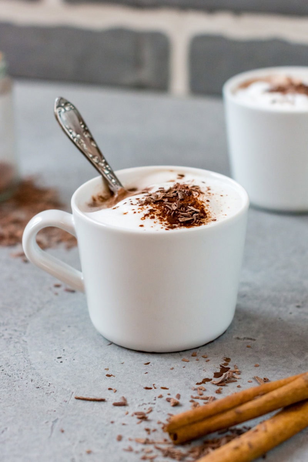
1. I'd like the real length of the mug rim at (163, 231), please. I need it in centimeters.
about 8.4 centimetres
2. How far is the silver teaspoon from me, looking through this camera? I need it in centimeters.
about 48.6 centimetres
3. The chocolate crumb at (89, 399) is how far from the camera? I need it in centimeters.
about 40.4 centimetres
